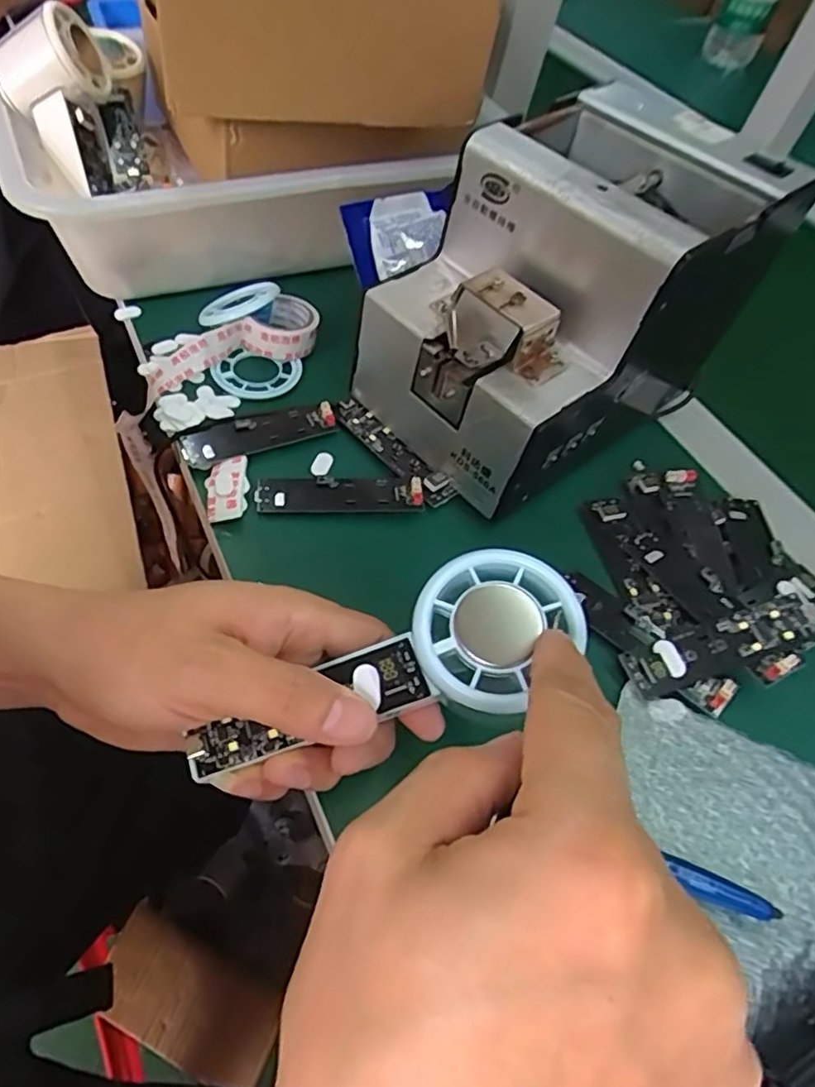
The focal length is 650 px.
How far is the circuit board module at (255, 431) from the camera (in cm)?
38.4
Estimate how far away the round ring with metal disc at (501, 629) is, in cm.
23.2
